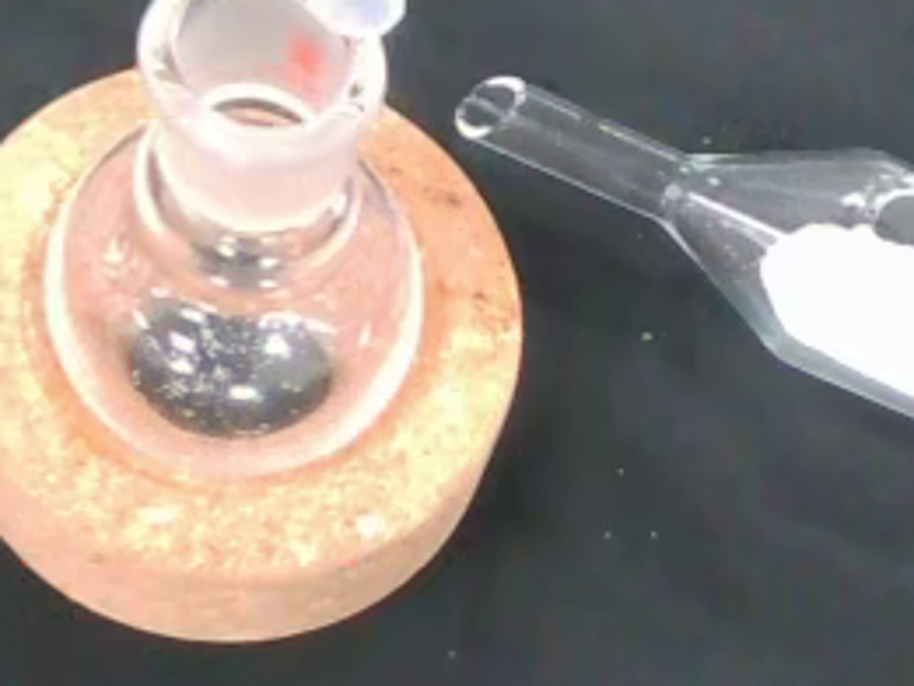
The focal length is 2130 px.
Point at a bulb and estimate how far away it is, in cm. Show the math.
Pixel: (229, 358)
Opposite edges: (53, 238), (394, 198)
Span in the image = √((394 - 53)² + (238 - 198)²) = 343 px
Physical span ≈ 4.5 cm
Depth = focal length · physical span / span in the image = 2130 · 4.5 / 343 = 27.9 cm
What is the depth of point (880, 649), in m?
0.324
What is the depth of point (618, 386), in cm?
33.0
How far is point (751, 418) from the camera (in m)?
0.333
